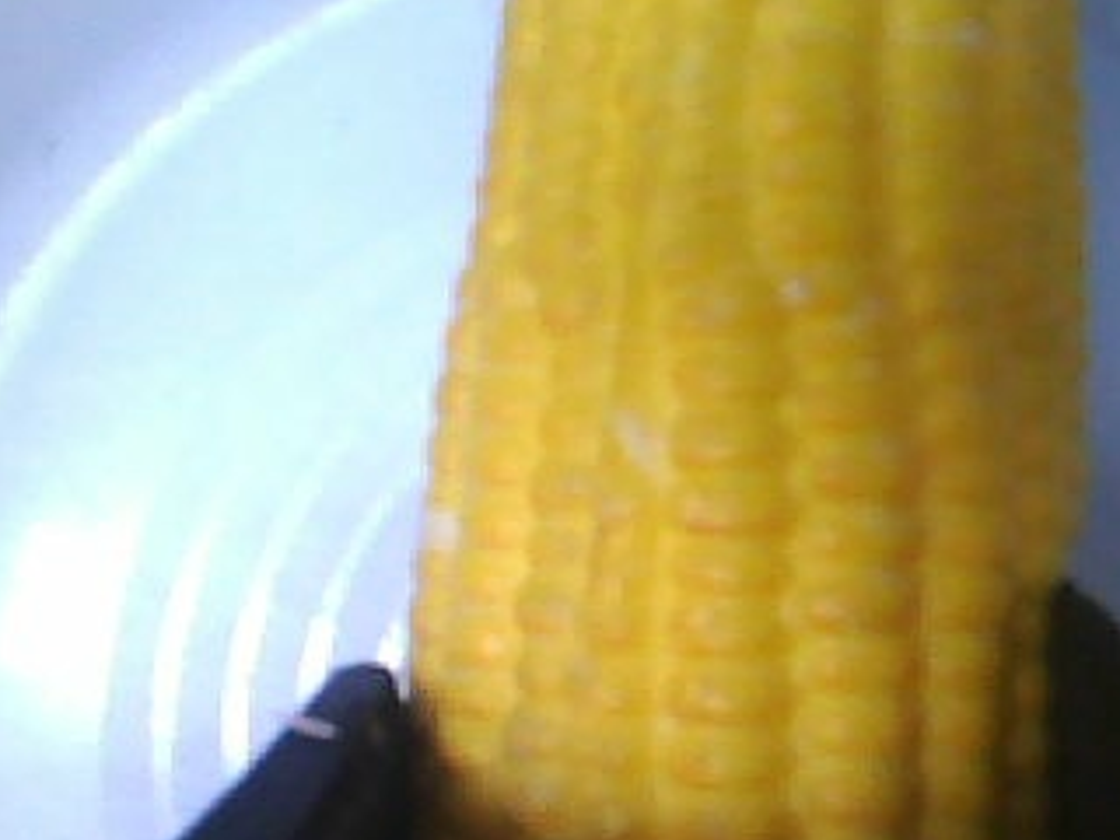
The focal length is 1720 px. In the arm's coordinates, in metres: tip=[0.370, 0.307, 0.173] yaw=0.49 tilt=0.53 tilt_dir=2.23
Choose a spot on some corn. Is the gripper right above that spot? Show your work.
Corn: pixel (771, 463)
Where the gripper would land: (747, 786)
Offset right in the picture: about 0.003 m
Offset up in the picture: about 0.020 m
Picture right, in the arm's axes = (cos(yaw), sin(yaw)) = (cos(0.49), sin(0.49)) = (0.882, 0.471)
Picture up, in the arm's axes = (-sin(yaw), cos(yaw)) = (-0.471, 0.882)
Move = offset right * picture right + offset up * picture up = 0.003 * (0.882, 0.471) + 0.020 * (-0.471, 0.882) = (-0.007, 0.019) m
New position = tip + move = (0.370, 0.307) + (-0.007, 0.019) = (0.363, 0.326) m
Distance to move = sqrt((-0.007)^2 + 0.019^2) = 0.02025 m
Lined up (within 0.02 m)? 0.02025 >= 0.02, so no
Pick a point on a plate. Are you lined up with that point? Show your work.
Plate: pixel (15, 561)
Where the gripper would land: (747, 786)
Offset right in the picture: about -0.073 m
Offset up in the picture: about 0.018 m
Picture right, in the arm's axes = (cos(yaw), sin(yaw)) = (cos(0.49), sin(0.49)) = (0.882, 0.471)
Picture up, in the arm's axes = (-sin(yaw), cos(yaw)) = (-0.471, 0.882)
Move = offset right * picture right + offset up * picture up = -0.073 * (0.882, 0.471) + 0.018 * (-0.471, 0.882) = (-0.073, -0.019) m
New position = tip + move = (0.370, 0.307) + (-0.073, -0.019) = (0.297, 0.288) m
Distance to move = sqrt((-0.073)^2 + (-0.019)^2) = 0.075 m
Lined up (within 0.02 m)? 0.075 >= 0.02, so no
